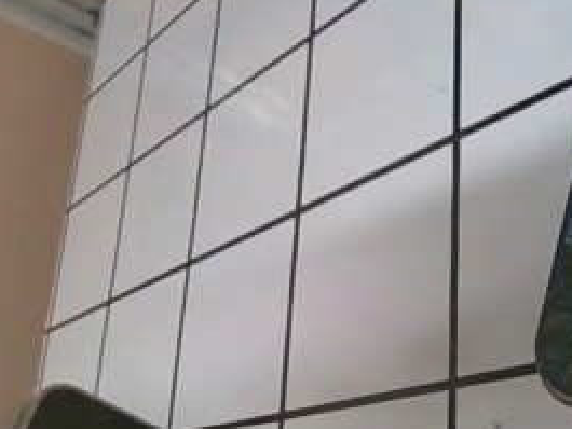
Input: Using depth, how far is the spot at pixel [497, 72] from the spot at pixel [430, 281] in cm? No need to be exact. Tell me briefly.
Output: approx 8 centimeters
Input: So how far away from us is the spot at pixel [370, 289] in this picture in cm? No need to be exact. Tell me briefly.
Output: Roughly 35 centimeters.
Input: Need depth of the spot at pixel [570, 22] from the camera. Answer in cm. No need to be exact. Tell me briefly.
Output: The camera is 31 centimeters from the spot at pixel [570, 22].
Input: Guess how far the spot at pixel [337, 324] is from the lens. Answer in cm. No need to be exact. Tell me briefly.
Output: I'd estimate 36 centimeters.
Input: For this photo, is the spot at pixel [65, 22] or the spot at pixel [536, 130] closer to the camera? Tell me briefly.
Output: The spot at pixel [536, 130] sits closer.
